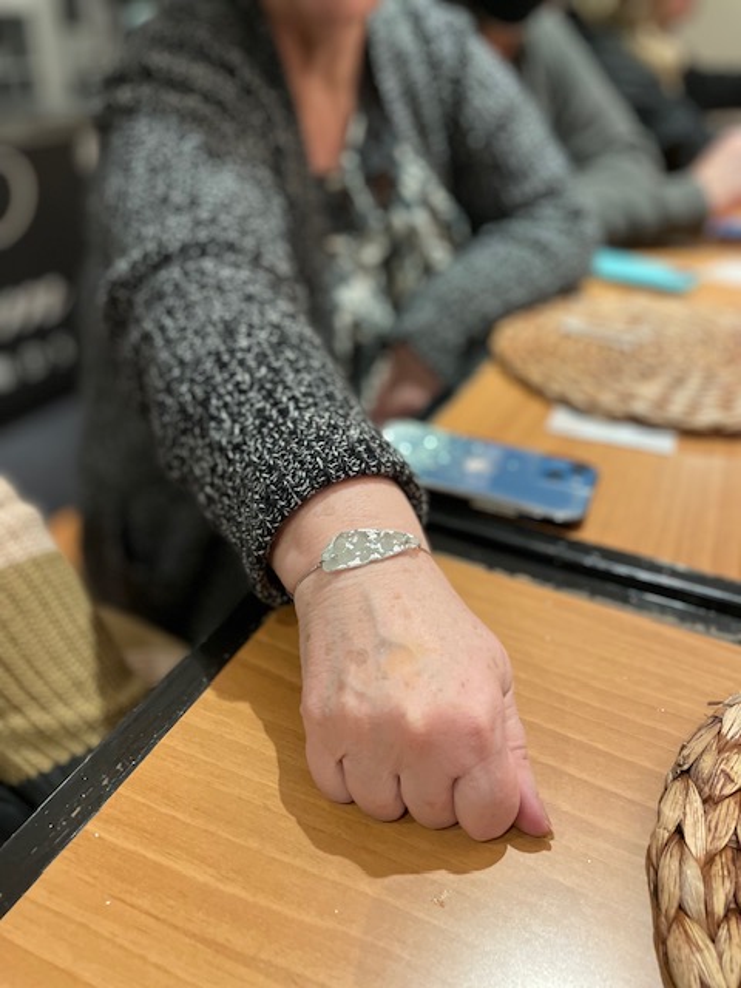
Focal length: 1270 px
> how far away is the smartphone near (494, 473) from the camera in this shot
Report lengths in m. Just the number.
0.769
